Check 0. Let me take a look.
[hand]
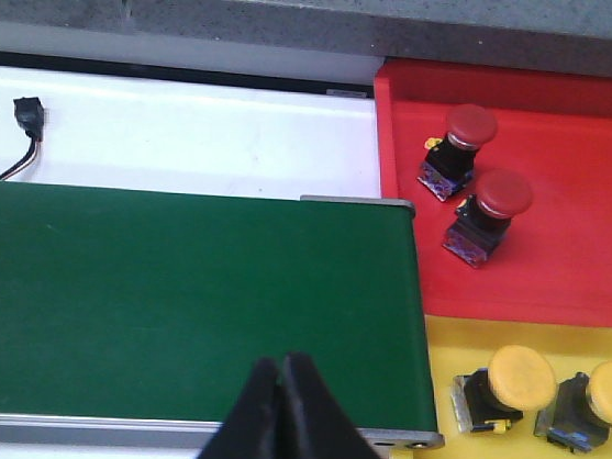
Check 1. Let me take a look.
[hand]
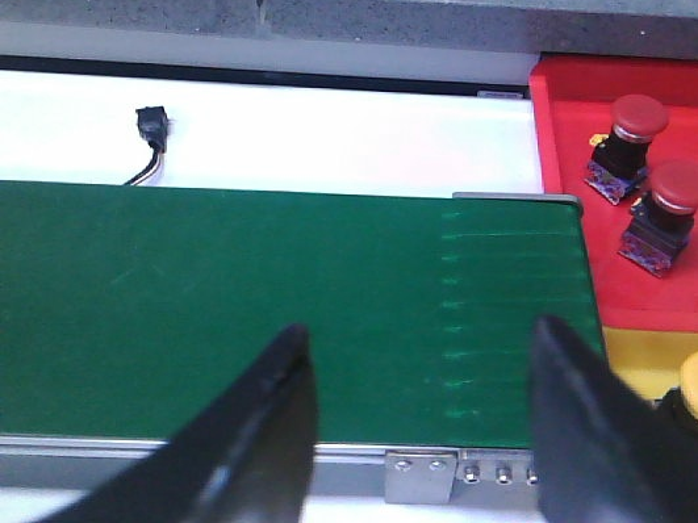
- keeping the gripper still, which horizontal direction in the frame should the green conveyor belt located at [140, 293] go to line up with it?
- Right.
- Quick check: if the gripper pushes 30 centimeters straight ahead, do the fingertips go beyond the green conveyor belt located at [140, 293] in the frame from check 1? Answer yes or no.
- Yes.
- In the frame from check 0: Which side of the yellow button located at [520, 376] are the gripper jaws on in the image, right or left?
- Left.
